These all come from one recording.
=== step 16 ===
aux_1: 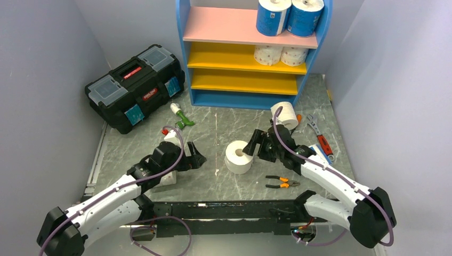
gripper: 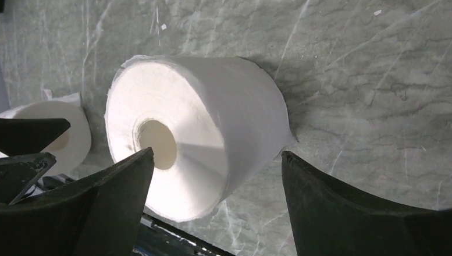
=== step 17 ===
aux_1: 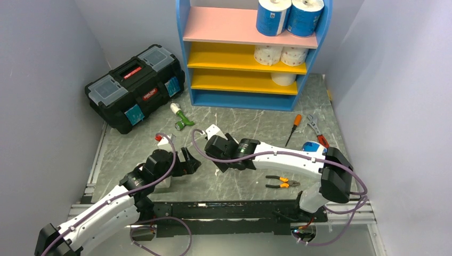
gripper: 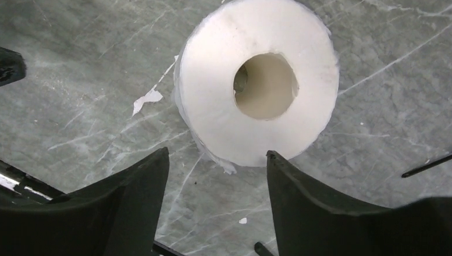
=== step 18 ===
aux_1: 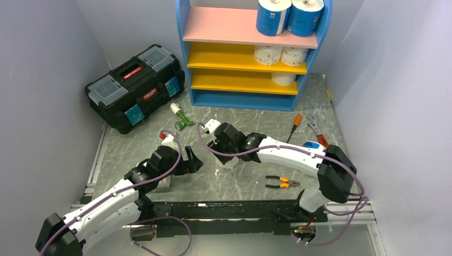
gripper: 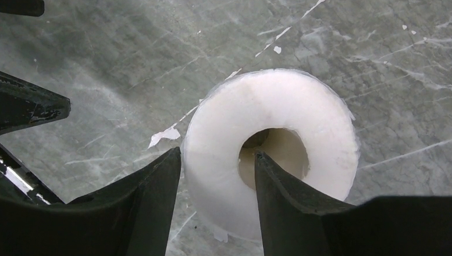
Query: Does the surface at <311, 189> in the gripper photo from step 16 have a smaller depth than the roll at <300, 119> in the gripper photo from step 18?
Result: Yes.
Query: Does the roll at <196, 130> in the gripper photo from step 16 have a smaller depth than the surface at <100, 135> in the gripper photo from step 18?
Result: Yes.
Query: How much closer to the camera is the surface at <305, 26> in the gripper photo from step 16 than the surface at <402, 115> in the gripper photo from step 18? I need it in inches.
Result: 2.2 inches.
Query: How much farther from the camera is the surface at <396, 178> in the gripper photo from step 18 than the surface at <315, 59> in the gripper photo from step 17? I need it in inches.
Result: 4.4 inches.
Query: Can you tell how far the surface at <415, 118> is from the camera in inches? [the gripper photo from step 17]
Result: 12.5 inches.
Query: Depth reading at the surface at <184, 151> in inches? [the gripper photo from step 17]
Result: 10.2 inches.
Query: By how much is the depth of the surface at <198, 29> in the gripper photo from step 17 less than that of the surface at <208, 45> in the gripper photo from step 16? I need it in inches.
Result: 4.4 inches.
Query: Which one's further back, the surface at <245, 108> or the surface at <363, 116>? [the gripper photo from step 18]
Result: The surface at <363, 116>.
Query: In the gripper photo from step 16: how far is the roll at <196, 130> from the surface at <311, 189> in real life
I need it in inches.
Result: 2.9 inches.
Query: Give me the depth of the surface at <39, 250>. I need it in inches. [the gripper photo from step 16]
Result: 2.4 inches.
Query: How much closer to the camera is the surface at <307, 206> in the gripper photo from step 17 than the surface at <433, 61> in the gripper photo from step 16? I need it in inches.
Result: 3.4 inches.
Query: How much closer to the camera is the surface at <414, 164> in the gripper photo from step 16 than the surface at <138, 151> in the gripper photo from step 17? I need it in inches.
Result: 2.8 inches.
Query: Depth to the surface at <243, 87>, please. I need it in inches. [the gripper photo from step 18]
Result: 5.3 inches.
